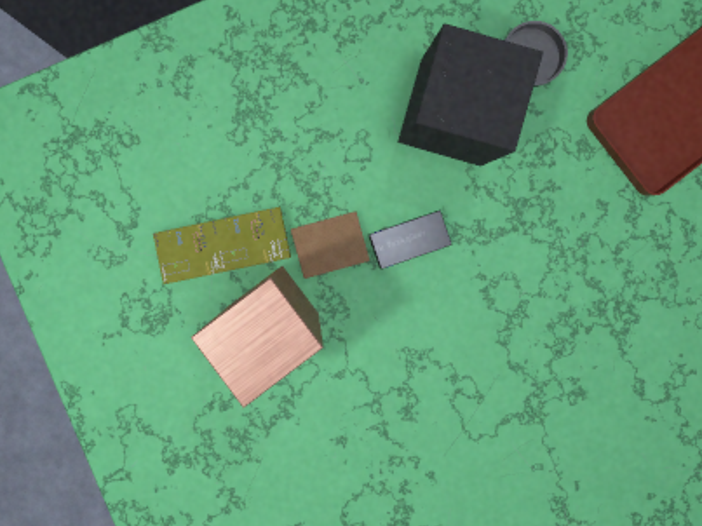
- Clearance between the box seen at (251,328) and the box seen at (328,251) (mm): 9
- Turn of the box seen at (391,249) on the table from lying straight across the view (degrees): 19
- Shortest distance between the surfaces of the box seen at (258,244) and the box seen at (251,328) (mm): 6
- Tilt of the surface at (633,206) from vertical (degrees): 90
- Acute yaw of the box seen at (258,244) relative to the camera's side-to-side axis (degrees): 12
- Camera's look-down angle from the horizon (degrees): 85
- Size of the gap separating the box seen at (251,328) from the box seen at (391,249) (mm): 71
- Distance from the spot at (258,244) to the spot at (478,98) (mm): 223
